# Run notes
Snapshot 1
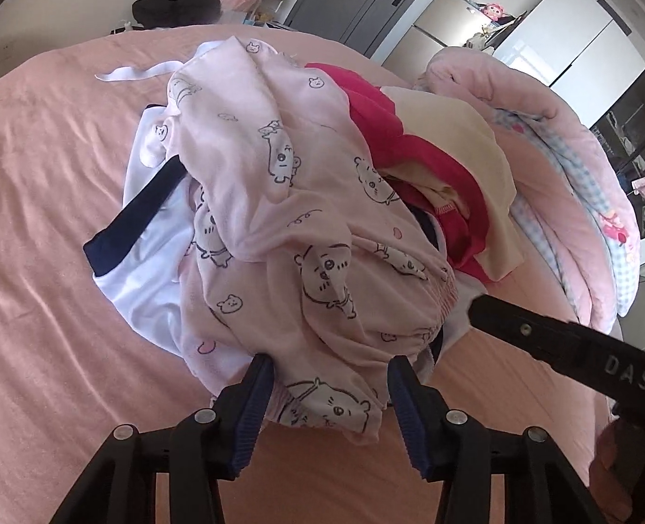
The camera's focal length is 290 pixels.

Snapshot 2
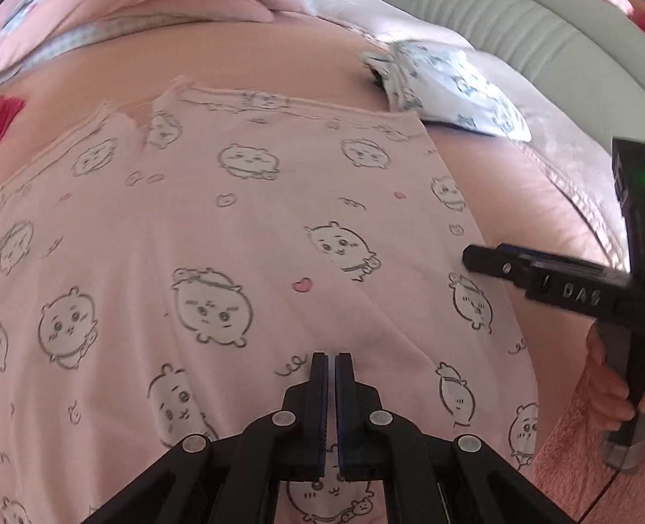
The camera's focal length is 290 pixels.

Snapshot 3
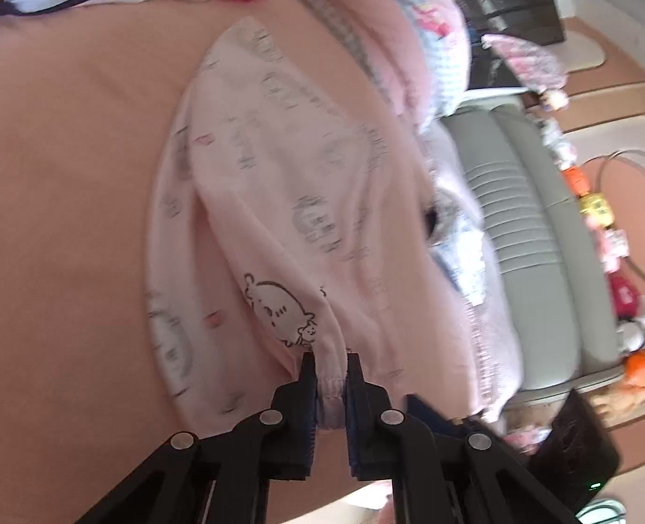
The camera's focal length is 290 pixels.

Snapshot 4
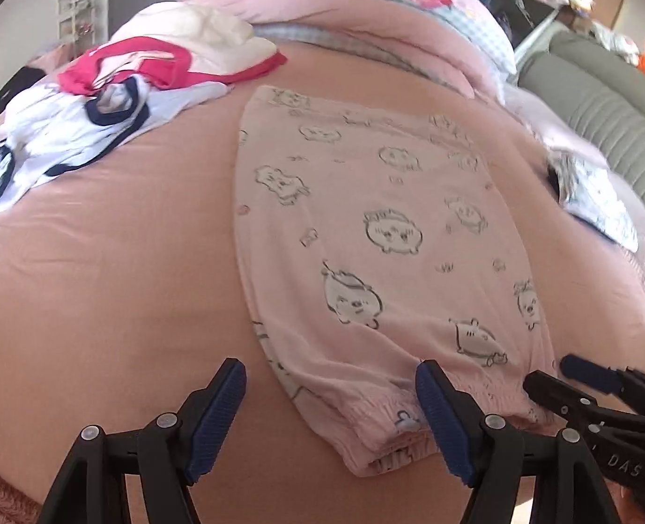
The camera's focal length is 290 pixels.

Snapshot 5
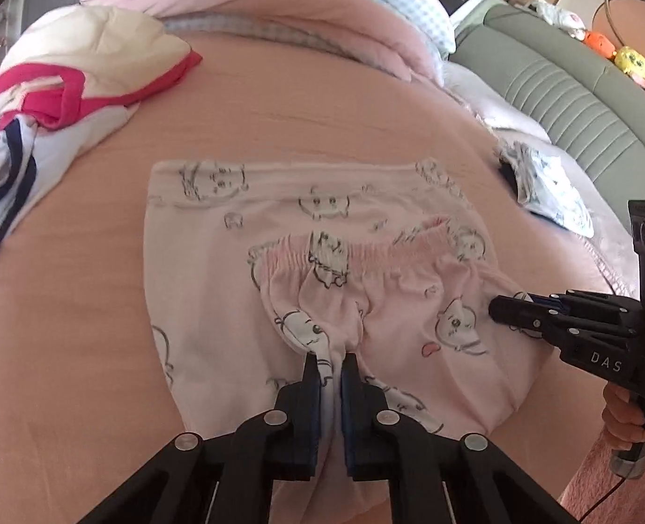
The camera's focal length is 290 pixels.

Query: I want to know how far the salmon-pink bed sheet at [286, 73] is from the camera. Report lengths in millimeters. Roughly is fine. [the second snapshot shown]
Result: It's roughly 330 millimetres from the lens.
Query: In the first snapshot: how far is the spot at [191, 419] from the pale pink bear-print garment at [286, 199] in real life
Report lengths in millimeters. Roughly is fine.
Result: About 104 millimetres apart.
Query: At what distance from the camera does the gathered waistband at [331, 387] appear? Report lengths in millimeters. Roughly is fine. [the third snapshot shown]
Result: Somewhere near 107 millimetres.
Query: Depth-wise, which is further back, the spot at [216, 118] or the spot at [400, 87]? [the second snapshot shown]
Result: That would be the spot at [400, 87].
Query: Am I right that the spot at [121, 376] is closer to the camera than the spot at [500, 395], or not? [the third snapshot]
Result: Yes.
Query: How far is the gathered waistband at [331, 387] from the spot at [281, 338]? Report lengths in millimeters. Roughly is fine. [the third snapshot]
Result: 36 millimetres or so.
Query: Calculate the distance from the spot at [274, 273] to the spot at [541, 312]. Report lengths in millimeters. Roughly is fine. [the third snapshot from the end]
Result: Roughly 1121 millimetres in a straight line.
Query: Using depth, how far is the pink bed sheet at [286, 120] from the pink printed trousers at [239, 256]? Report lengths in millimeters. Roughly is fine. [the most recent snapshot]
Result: approx 199 millimetres
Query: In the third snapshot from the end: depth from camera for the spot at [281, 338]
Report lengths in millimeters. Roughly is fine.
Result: Estimated at 130 millimetres.
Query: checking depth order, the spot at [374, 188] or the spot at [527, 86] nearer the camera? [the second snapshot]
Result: The nearer one is the spot at [374, 188].
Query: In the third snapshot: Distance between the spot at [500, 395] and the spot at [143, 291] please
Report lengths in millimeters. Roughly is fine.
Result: I'd say 814 millimetres.
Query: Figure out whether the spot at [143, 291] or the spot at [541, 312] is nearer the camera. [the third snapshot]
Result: Should be the spot at [143, 291].
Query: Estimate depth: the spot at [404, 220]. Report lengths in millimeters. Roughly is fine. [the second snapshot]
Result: Its depth is about 204 millimetres.
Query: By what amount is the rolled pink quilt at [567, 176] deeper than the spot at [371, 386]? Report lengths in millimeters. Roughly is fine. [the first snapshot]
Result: The rolled pink quilt at [567, 176] is 412 millimetres farther back.
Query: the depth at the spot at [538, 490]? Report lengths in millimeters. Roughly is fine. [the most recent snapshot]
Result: It's roughly 36 millimetres from the lens.
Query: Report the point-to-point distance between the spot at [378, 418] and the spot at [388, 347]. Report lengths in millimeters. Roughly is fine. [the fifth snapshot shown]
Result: That's roughly 70 millimetres.
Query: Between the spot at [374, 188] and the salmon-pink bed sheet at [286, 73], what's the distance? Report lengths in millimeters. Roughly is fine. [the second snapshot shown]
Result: The distance is about 245 millimetres.
